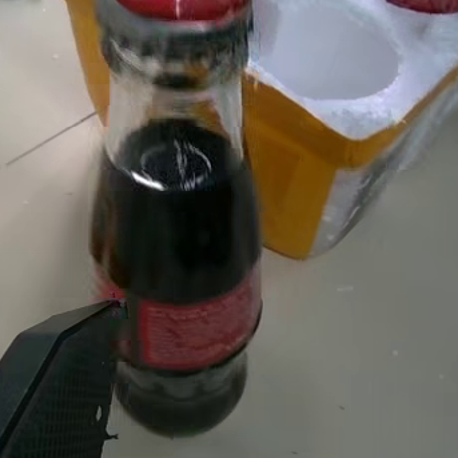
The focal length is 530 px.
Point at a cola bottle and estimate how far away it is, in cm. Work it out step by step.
Pixel: (174, 237)
Edge pixels: (95, 196), (254, 196)
Size in pixels = 254 − 95 = 159 px
Real size ≈ 4.2 cm
Depth = focal length × real size ÷ size in pixels = 530 × 4.2 ÷ 159 = 14.0 cm
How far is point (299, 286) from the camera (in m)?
0.259
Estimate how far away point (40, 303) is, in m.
0.240
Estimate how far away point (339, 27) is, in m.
0.232
